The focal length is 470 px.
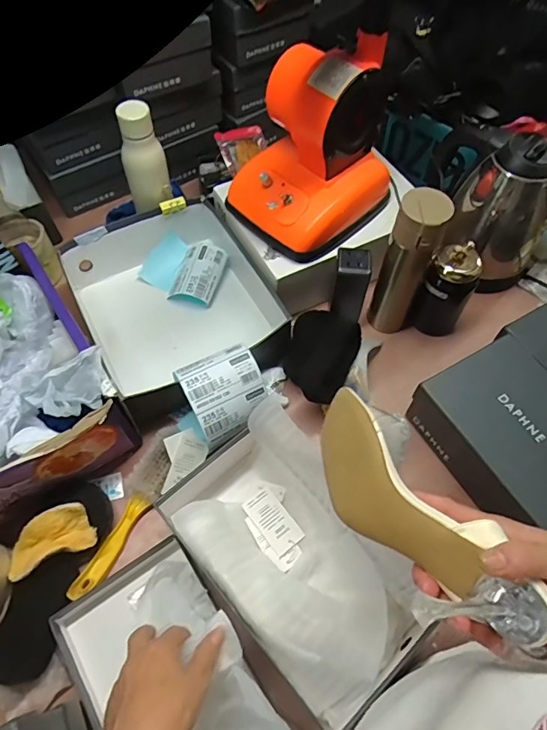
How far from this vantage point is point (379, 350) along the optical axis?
0.73m

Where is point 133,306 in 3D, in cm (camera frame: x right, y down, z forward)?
(-23.4, -9.8, 78.2)

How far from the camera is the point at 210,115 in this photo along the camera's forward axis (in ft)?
2.78

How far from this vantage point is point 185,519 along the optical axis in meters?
0.54

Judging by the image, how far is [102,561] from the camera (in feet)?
1.92

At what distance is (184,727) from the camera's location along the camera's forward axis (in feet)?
1.16

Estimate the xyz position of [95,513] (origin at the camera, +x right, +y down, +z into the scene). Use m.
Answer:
(-0.222, 0.185, 0.583)

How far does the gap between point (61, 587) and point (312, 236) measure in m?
0.56

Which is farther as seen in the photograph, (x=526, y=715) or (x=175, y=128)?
(x=175, y=128)

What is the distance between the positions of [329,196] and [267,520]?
1.491ft

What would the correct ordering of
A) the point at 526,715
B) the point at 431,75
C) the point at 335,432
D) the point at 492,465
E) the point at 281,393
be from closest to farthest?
the point at 526,715 → the point at 335,432 → the point at 492,465 → the point at 281,393 → the point at 431,75

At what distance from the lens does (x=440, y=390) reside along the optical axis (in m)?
0.59

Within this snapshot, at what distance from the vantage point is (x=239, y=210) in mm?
707

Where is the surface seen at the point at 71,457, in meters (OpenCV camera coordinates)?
(-0.246, 0.113, 0.569)

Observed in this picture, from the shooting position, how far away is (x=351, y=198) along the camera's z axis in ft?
2.26

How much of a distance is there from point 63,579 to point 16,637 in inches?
2.78

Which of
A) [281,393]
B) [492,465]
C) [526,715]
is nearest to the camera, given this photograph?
[526,715]

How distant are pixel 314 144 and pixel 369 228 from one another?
17.7 centimetres

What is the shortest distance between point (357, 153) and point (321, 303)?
231 millimetres

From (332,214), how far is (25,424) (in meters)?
0.49

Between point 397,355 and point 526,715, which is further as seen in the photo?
point 397,355

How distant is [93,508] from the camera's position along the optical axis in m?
0.58
